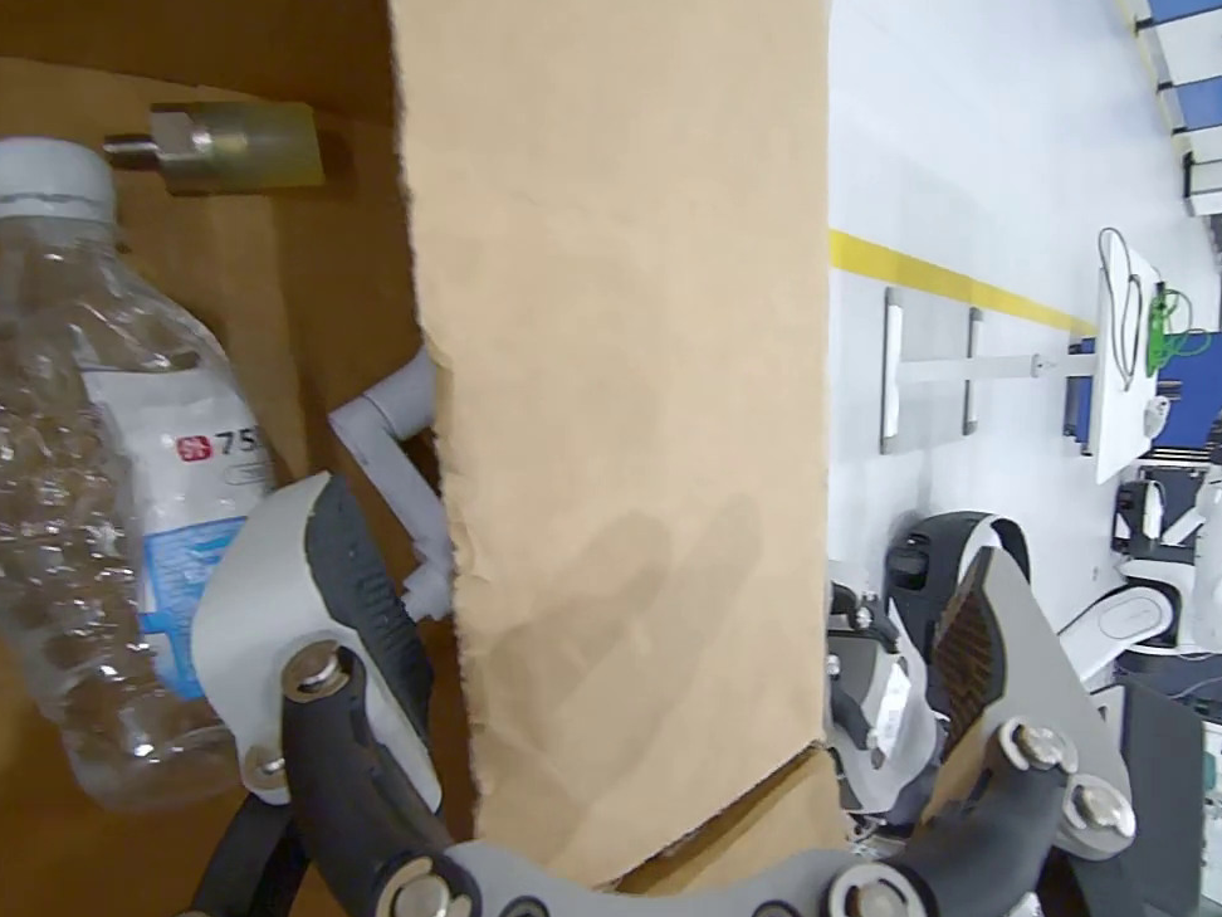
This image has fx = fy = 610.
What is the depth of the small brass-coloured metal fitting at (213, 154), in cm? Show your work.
True span: about 2.7 cm
Endpoints: (212, 101), (215, 195)
Span in pixels = sqrt((215 - 212)^2 + (195 - 101)^2) = 94 px
Depth = focal length * true span / span in pixels = 610 * 2.7 / 94 = 17.5 cm
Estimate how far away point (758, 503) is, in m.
0.160
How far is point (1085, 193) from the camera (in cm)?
338.3
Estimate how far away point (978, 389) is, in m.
2.420
